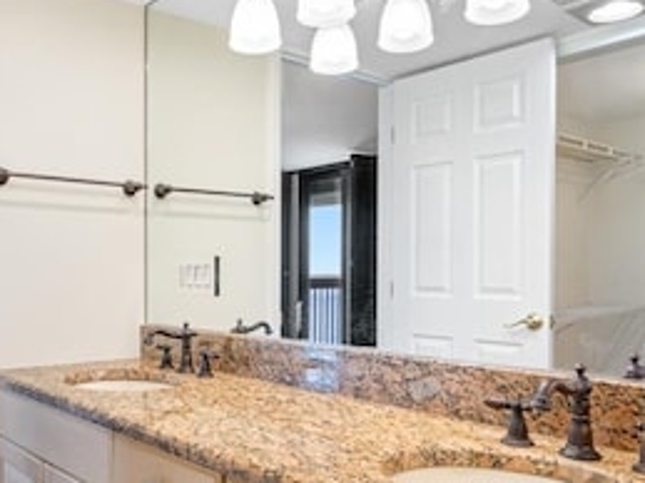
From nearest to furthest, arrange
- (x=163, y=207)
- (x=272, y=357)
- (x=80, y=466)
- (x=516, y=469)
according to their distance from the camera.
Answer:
1. (x=516, y=469)
2. (x=80, y=466)
3. (x=272, y=357)
4. (x=163, y=207)

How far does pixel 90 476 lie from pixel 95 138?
1235 millimetres

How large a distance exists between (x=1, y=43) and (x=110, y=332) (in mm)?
1030

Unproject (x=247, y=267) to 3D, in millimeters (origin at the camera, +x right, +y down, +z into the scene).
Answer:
(-268, 92, 2268)

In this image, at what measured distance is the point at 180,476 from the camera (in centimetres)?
126

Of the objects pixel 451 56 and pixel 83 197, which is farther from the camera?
pixel 83 197

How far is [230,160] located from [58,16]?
2.48ft

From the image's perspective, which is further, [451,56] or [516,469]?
[451,56]

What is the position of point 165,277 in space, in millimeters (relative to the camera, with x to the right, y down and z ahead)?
(-594, 136, 2432)

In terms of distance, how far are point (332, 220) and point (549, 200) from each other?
62 centimetres

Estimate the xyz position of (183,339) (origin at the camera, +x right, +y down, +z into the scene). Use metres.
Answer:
(-0.49, 0.34, 2.23)

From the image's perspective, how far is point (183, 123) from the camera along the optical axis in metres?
2.43

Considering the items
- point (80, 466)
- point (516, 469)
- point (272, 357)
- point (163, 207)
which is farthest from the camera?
point (163, 207)

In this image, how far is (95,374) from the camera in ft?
6.76

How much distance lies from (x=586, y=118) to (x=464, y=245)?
374 millimetres

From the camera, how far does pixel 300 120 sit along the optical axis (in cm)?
208

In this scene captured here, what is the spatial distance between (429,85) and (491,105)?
6.9 inches

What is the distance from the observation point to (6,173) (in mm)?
2033

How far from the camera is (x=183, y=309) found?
2.41 meters

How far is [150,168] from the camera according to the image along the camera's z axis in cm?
244

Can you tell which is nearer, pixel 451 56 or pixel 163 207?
pixel 451 56

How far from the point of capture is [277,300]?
6.96 feet

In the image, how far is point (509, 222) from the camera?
158cm
